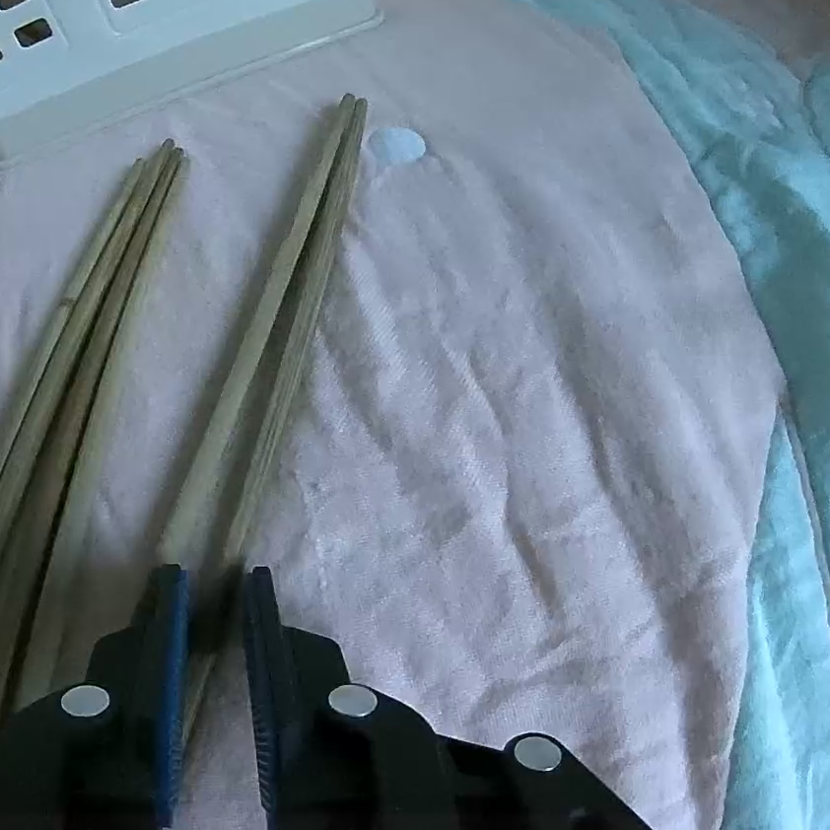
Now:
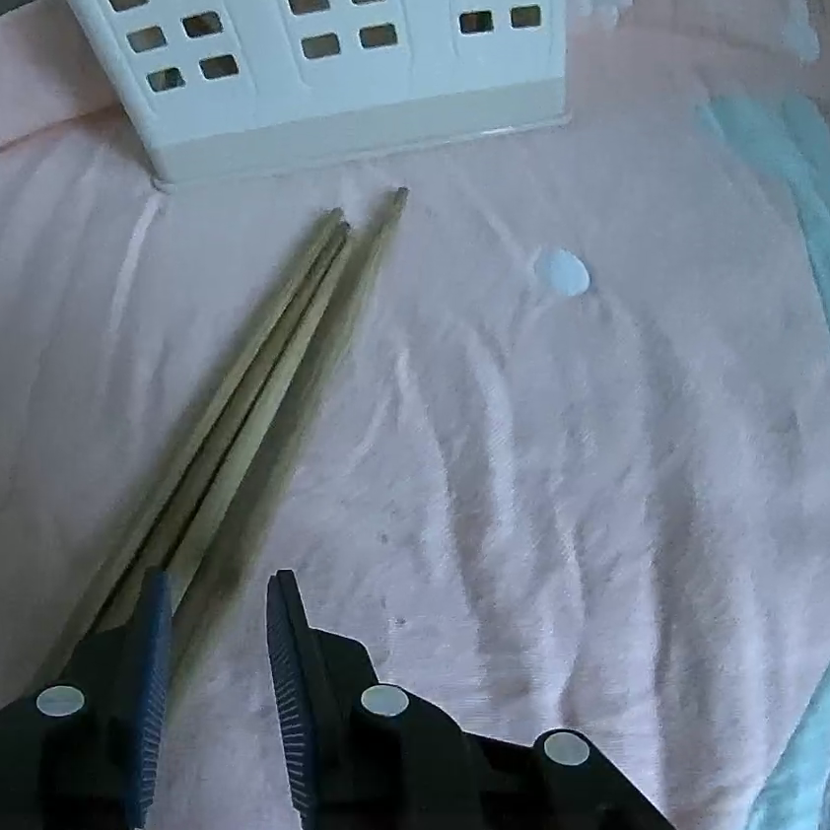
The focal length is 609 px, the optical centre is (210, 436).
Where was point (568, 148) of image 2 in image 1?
[383, 43]
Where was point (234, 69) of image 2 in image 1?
[47, 32]
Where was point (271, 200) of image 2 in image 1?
[103, 149]
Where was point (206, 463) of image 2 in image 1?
[82, 391]
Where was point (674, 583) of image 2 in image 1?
[586, 383]
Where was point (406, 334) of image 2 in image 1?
[254, 228]
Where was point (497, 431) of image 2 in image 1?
[364, 289]
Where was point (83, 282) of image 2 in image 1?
out of view
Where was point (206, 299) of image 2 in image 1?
[55, 248]
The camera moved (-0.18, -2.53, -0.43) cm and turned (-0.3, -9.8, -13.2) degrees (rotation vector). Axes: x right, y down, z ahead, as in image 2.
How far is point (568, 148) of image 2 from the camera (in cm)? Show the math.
Match in image 1: (383, 43)
Lens distortion: too large to triangulate
Depth by eye ~ 19.6 cm
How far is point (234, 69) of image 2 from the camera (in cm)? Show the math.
Match in image 1: (47, 32)
Lens distortion: too large to triangulate
Depth by eye ~ 20.0 cm
